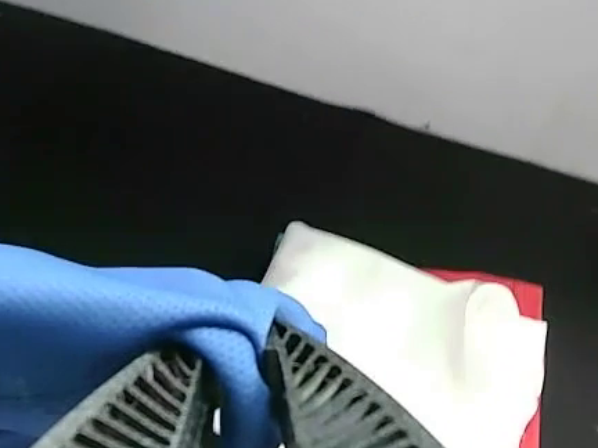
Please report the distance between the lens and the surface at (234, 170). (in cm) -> About 46.8 cm.
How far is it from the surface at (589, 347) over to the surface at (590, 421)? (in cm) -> About 5.5 cm.
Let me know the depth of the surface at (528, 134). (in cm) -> About 54.2 cm.
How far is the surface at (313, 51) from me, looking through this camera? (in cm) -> About 50.1 cm.
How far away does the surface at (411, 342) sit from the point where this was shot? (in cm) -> About 41.1 cm.
